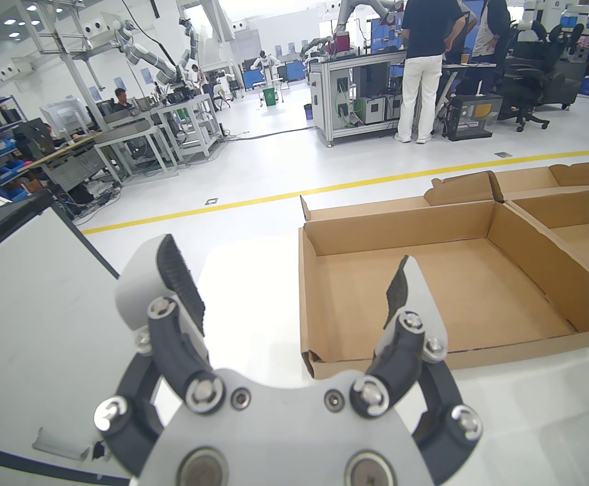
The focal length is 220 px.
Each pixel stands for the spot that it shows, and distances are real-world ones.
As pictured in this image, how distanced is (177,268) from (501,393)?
1.046 ft

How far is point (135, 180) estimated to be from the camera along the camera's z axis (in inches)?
130.42

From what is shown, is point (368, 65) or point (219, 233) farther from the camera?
point (368, 65)

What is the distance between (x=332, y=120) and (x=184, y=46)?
141.63 inches

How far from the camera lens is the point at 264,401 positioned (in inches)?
2.22

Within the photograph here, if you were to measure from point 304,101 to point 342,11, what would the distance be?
258.3 cm

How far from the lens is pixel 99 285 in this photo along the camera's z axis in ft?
1.525

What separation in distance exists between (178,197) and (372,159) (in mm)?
2261

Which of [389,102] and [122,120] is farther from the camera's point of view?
[122,120]

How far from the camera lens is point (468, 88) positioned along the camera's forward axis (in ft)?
7.662

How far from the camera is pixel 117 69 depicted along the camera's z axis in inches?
149.36

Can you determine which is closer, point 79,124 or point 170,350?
point 170,350

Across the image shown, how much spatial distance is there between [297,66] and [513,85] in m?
4.867

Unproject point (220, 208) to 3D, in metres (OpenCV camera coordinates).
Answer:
(-0.664, -0.377, 2.183)

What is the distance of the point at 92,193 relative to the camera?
3309mm

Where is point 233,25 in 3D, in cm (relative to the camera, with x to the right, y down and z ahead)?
(-131.5, -547.8, 509.8)

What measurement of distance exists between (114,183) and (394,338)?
174.91 inches

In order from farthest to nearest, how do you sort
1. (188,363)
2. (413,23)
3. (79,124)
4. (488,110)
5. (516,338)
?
(79,124) > (488,110) > (413,23) > (516,338) > (188,363)

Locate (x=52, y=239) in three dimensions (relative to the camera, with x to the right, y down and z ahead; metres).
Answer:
(-0.432, -0.012, 0.377)

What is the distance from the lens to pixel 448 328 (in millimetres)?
260

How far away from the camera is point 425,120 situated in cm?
232.5

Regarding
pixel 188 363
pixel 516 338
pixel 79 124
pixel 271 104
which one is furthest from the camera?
pixel 271 104

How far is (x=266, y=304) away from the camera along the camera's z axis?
351 mm
